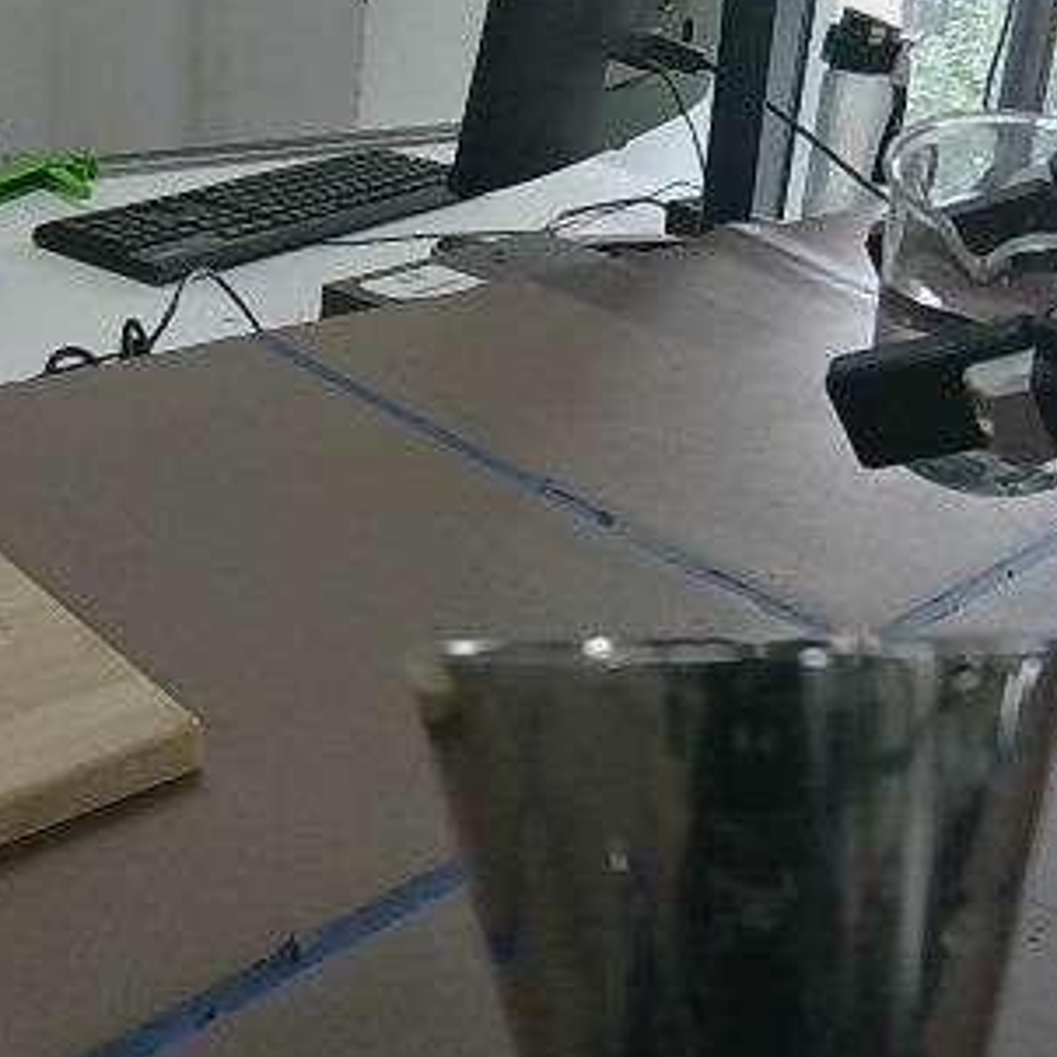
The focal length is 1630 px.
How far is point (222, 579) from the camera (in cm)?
62.7
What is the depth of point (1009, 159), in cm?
28.8
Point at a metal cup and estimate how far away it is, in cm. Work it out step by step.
Position in the image: (747, 852)
Edges: (477, 911), (1013, 911)
Apparent size = 1013 - 477 = 536 px
Actual size: about 4.8 cm
Distance from the camera = focal length * actual size / apparent size = 1630 * 4.8 / 536 = 14.6 cm
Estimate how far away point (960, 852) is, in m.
0.138
